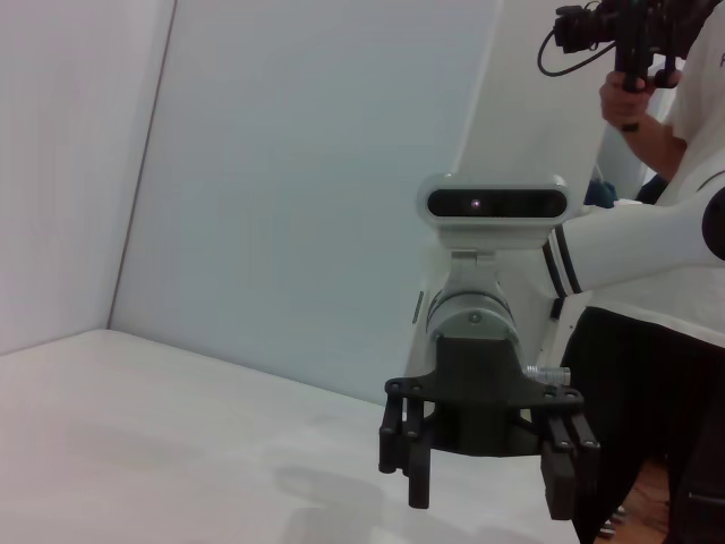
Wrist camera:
### Range to the point at column 141, row 325?
[A] 0.501m
[B] 0.919m
B

### How far does the camera sit from the point at column 250, row 290?
[A] 0.899m
[B] 0.459m
A

### Is the camera closer to the point at column 359, row 260 than to the point at column 75, row 430?
[A] No
[B] Yes
A

### The point at column 466, row 120 is how far from the camera?
[A] 0.514m
[B] 0.847m
B

### Depth to the point at column 235, row 53, please.
[A] 0.871m
[B] 0.326m
[C] 1.424m
[D] 0.533m
A

### What's the 3D distance the point at column 250, row 290 to the point at column 466, row 120?
[A] 0.686m
[B] 0.347m
B

